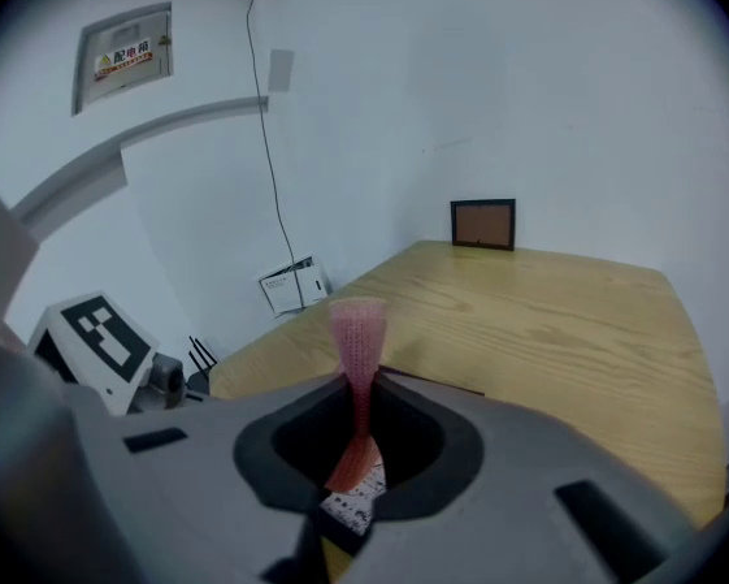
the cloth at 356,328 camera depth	104mm
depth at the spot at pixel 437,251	450mm
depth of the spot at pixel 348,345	103mm
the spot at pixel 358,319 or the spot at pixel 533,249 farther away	the spot at pixel 533,249
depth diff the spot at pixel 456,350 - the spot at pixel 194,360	-488mm
